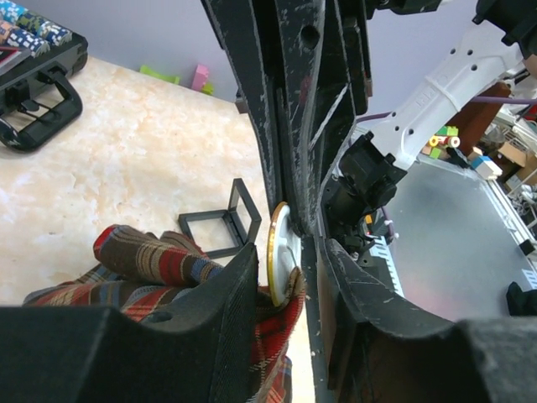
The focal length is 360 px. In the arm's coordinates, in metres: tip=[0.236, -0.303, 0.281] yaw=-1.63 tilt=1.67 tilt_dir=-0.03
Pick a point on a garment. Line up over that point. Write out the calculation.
Garment: at (135, 281)
Where the gripper would land: (291, 248)
Gap right in the image ≈ -0.064 m
Gap up in the image ≈ 0.032 m (measured in the arm's xy plane; from this camera angle, the point appears below the landing spot)
Image right, in the arm's axes = (cos(yaw), sin(yaw)) = (cos(-1.63), sin(-1.63)) = (-0.059, -0.998)
Image up, in the arm's axes = (-sin(yaw), cos(yaw)) = (0.998, -0.059)
Move = gap right × image right + gap up × image up = -0.064 × (-0.059, -0.998) + 0.032 × (0.998, -0.059) = (0.036, 0.062) m
New position = tip + move = (0.236, -0.303) + (0.036, 0.062) = (0.272, -0.241) m
Length of the move = √(0.036² + 0.062²) = 0.072 m
Lined up already (within 0.02 m)? 0.072 ≥ 0.02, so no
